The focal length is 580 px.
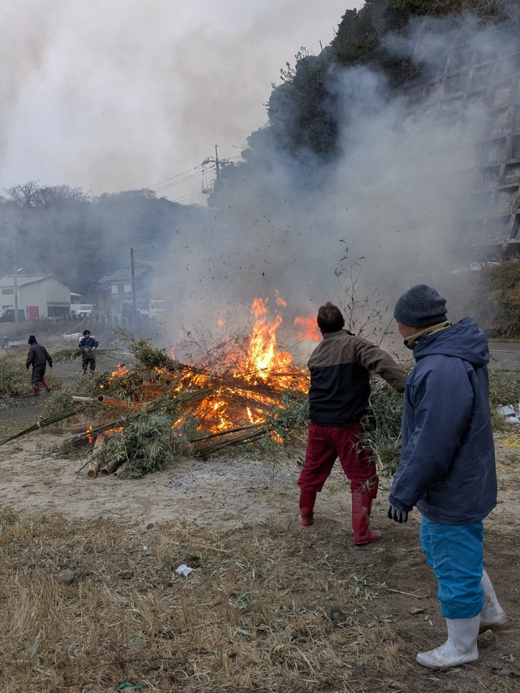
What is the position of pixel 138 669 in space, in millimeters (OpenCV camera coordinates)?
(-587, 1561, 2803)

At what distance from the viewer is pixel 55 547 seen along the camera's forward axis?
4.41 meters

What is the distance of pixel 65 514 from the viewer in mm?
5352

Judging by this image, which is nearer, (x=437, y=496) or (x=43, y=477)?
(x=437, y=496)

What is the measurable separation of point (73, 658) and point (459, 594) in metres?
1.89

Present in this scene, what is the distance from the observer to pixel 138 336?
1097 inches

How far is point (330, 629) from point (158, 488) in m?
3.33

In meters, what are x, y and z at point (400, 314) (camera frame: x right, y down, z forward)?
(0.68, -0.15, 2.80)

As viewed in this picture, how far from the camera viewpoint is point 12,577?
385cm

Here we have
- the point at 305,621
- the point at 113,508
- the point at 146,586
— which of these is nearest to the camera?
the point at 305,621

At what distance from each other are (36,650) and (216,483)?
3230mm

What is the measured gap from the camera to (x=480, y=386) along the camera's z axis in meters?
2.60

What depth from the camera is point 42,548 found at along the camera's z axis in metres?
4.38

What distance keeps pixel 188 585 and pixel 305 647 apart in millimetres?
1058

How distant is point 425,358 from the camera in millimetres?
2641

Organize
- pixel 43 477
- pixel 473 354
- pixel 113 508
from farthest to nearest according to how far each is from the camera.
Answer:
pixel 43 477
pixel 113 508
pixel 473 354

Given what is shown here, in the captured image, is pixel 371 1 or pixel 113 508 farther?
pixel 371 1

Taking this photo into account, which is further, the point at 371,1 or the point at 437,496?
the point at 371,1

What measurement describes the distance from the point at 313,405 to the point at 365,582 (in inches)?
50.3

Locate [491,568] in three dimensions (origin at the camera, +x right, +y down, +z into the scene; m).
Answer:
(1.50, 1.44, 3.76)

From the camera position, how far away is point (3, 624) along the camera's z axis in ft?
10.4

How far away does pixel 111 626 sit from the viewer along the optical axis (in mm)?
3176

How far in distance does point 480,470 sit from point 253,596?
167 cm
